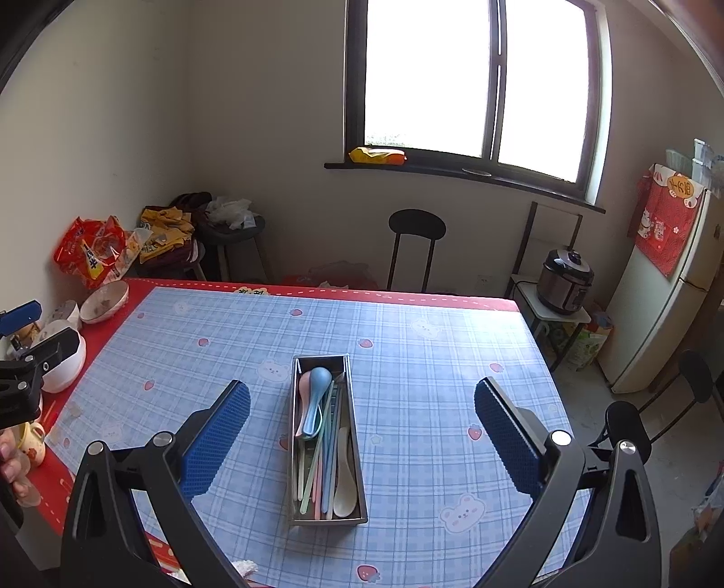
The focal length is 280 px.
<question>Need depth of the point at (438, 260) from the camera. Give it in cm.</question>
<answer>~141.5 cm.</answer>
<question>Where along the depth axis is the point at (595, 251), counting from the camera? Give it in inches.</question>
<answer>~49.4 in.</answer>
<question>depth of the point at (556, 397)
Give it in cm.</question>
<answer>~42.5 cm.</answer>
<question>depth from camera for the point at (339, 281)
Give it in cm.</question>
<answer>~141.4 cm.</answer>
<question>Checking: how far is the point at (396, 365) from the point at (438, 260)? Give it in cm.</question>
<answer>~102.3 cm.</answer>
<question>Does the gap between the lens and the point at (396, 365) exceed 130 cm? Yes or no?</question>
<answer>No.</answer>
